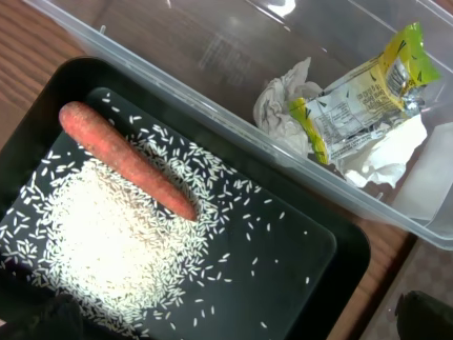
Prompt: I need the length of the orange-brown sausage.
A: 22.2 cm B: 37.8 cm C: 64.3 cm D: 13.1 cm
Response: D

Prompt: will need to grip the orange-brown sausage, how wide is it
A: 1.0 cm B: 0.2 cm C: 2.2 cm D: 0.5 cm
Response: C

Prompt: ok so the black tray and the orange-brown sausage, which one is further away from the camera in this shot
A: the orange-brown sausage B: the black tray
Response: B

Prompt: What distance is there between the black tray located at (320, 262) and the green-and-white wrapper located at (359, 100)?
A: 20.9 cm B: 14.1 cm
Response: B

